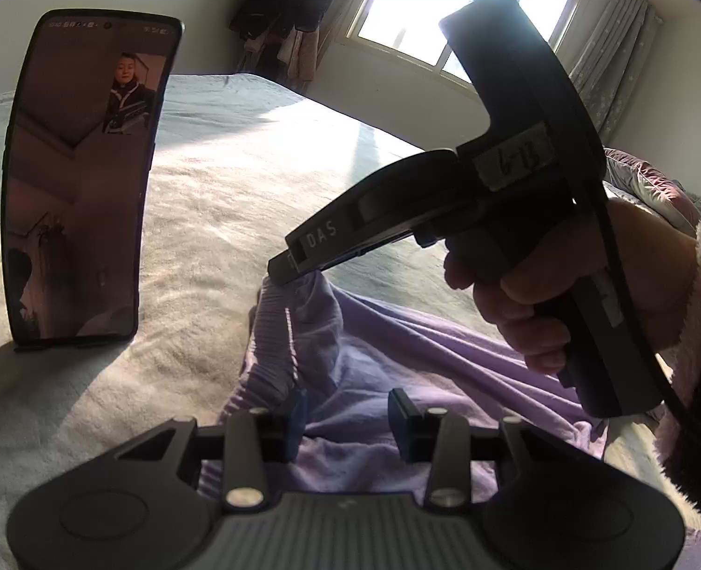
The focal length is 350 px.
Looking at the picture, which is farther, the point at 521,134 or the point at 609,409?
the point at 609,409

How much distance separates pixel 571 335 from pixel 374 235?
94mm

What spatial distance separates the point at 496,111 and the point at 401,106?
246.6 cm

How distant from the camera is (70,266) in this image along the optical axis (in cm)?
12.5

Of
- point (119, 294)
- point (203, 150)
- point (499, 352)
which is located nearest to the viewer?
point (119, 294)

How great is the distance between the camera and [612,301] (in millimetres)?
111

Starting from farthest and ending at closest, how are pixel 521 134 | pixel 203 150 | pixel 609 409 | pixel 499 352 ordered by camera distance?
1. pixel 203 150
2. pixel 499 352
3. pixel 609 409
4. pixel 521 134

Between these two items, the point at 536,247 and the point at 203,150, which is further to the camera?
the point at 203,150

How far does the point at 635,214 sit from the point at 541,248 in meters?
0.05

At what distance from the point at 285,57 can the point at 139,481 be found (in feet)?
8.20

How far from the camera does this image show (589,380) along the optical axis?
0.405 feet

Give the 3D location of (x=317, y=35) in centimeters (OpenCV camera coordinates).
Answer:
(-21.5, -171.0, 192.1)

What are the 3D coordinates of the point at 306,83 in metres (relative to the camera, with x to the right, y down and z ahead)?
(-0.305, -1.448, 2.181)

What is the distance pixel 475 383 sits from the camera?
216mm

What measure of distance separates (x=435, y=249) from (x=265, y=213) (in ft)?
0.72

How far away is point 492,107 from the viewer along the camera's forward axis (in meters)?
0.10

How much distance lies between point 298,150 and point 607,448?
0.61 m

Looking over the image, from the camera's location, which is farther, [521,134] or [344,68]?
[344,68]

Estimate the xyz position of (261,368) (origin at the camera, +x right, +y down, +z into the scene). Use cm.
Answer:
(-4.2, 3.9, 15.6)

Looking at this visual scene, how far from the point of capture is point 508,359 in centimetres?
24.0

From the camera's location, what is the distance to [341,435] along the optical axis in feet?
0.49

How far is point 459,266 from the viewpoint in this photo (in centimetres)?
15.2

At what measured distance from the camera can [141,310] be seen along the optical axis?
0.17 meters
